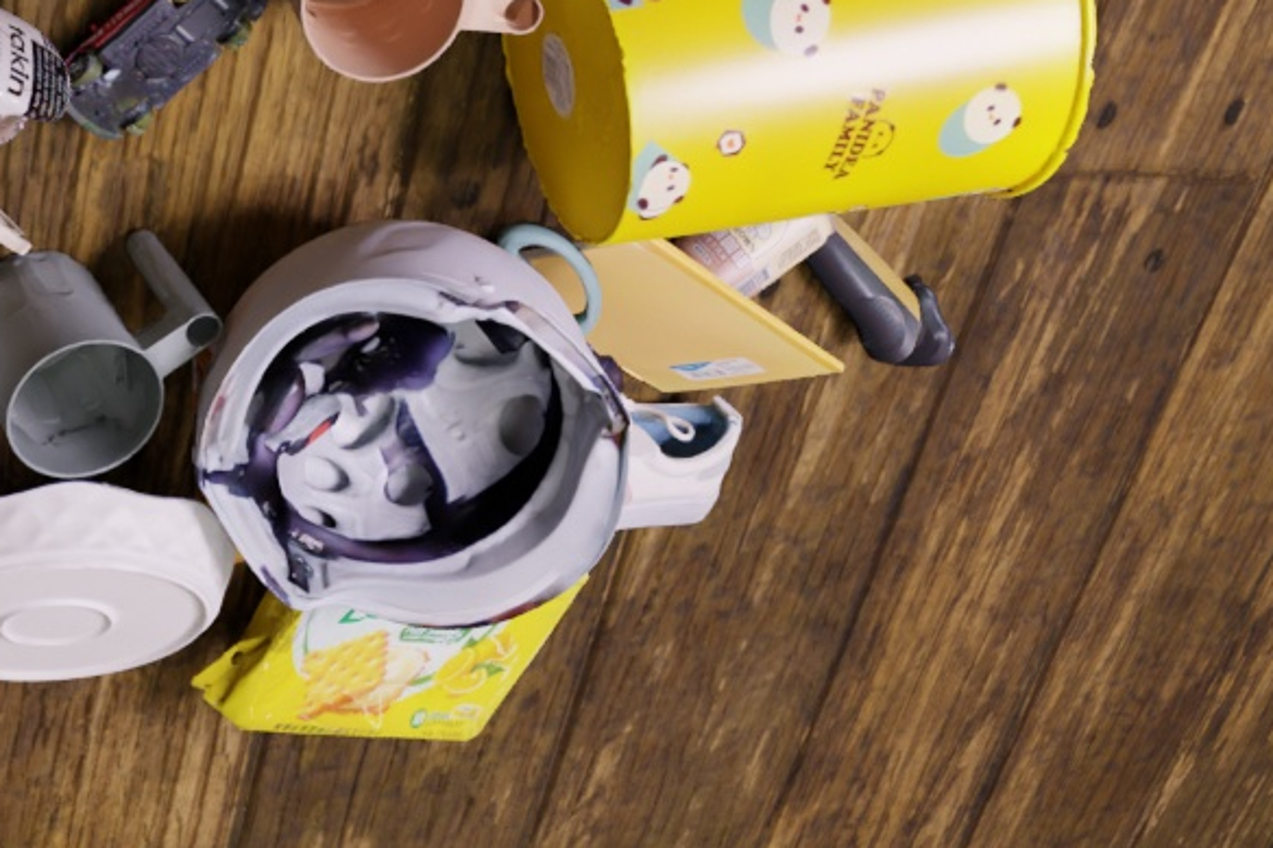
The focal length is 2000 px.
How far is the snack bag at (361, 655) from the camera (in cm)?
128.5
